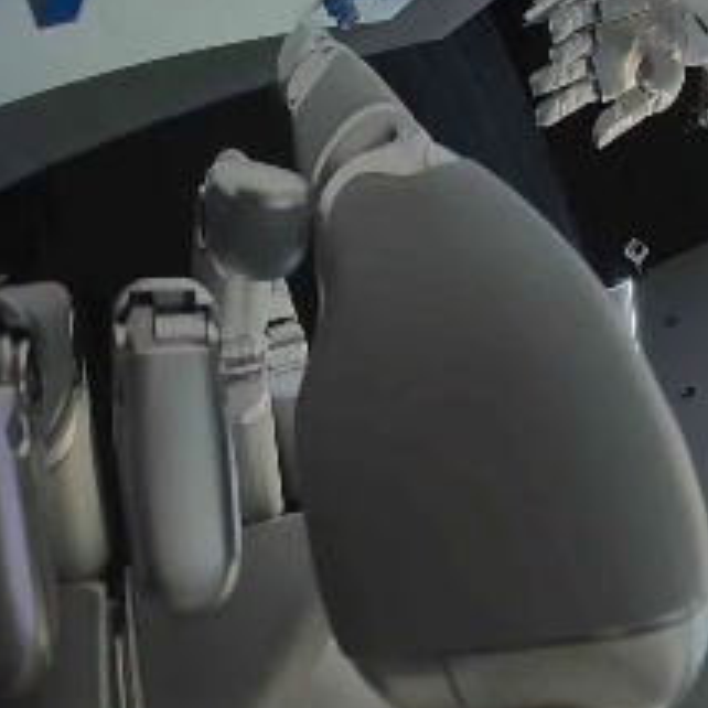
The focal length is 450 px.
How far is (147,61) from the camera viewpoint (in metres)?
0.183

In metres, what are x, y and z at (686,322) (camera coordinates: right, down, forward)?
(1.922, -0.066, 2.176)

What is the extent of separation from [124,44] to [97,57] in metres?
0.013

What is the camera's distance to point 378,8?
1.099 feet

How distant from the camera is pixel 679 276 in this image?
2401 mm

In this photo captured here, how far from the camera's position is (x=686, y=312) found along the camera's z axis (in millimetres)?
2218

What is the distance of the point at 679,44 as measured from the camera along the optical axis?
279 mm

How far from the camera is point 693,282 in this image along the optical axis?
2295 millimetres

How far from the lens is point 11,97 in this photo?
128mm

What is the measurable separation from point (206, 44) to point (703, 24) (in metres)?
0.379

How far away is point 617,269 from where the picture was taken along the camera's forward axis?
2.670 m

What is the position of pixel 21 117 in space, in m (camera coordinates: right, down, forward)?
(-0.145, -0.075, 0.148)

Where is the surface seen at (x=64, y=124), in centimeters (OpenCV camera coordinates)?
(-14.3, -8.4, 17.7)

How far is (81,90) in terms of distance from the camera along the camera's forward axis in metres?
0.164
